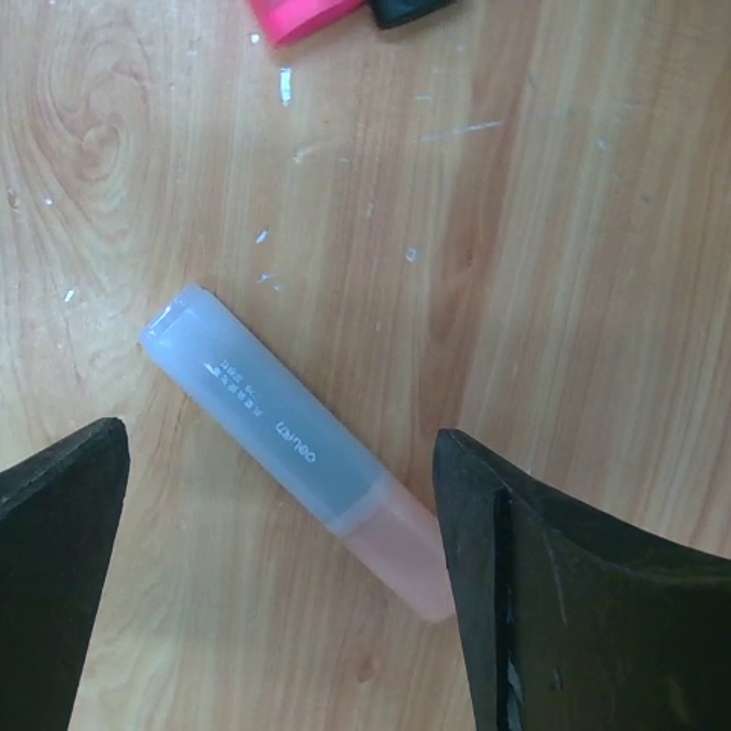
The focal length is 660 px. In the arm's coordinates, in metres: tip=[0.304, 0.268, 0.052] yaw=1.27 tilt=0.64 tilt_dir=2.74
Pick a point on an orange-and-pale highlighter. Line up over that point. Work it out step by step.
Orange-and-pale highlighter: at (198, 341)
Going straight down, the gripper lands at: (274, 410)
Gap right in the image ≈ -0.019 m
Gap up in the image ≈ 0.018 m
Image right, in the arm's axes = (cos(yaw), sin(yaw)) = (cos(1.27), sin(1.27)) = (0.296, 0.955)
Image up, in the arm's axes = (-sin(yaw), cos(yaw)) = (-0.955, 0.296)
Move = gap right × image right + gap up × image up = -0.019 × (0.296, 0.955) + 0.018 × (-0.955, 0.296) = (-0.023, -0.013) m
Goal = tip + move = (0.304, 0.268) + (-0.023, -0.013) = (0.281, 0.255) m
Length of the move = √((-0.023)² + (-0.013)²) = 0.026 m
Already lined up (within 0.02 m)? 0.026 ≥ 0.02, so no
